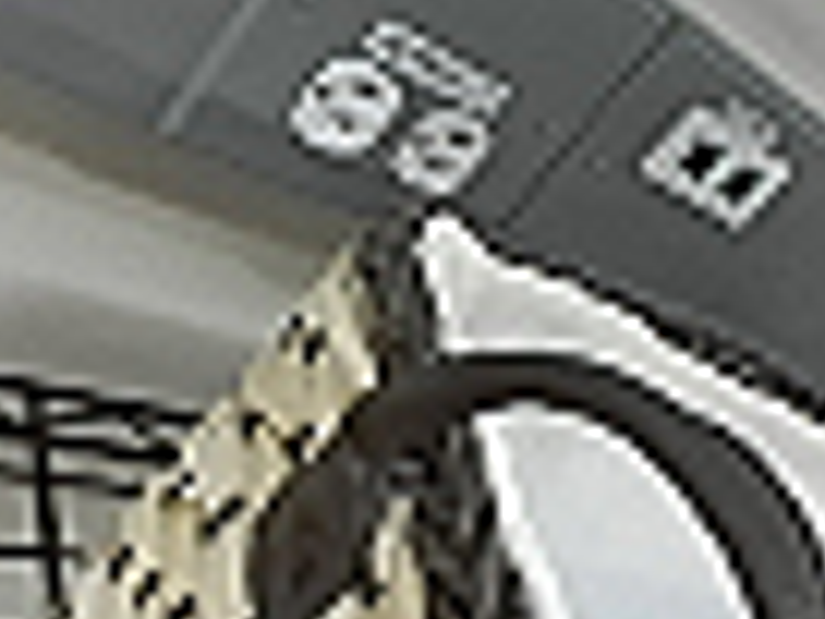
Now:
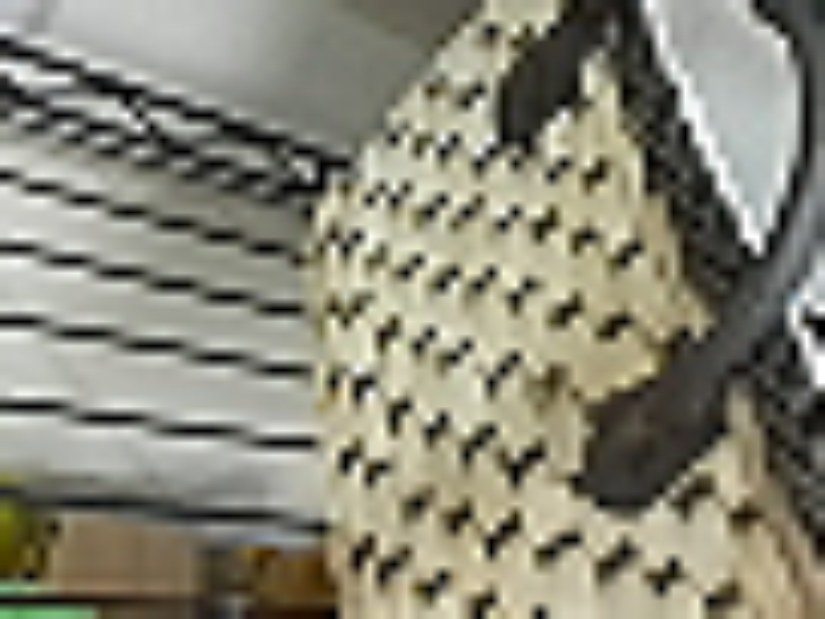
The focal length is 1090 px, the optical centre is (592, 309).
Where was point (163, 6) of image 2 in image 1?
out of view
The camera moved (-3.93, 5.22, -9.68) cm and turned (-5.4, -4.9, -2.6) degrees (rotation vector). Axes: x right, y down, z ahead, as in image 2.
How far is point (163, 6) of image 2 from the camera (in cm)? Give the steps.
Match in image 1: out of view, so can't triangulate
Estimated depth ≈ 45.9 cm
